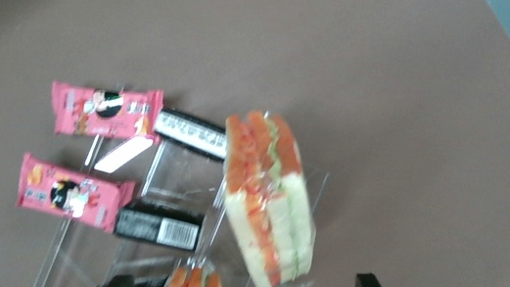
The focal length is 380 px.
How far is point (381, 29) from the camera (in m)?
0.48
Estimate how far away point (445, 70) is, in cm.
49.4
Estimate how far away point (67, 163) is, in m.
0.46
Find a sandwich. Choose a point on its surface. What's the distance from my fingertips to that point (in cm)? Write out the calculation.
Where the fingertips would meet: at (248, 278), depth: about 15.5 cm
Sandwich: at (266, 202), depth: about 22.6 cm
Forward = object depth - fingertip depth = 22.6 - 15.5 = 7.1 cm
Right of the fingertips: about 0.6 cm
Down from the fingertips: about -2.1 cm
Total distance = sqrt(forward^2 + right^2 + down^2) = sqrt(7.1^2 + 0.6^2 + (-2.1)^2) = 7.4 cm
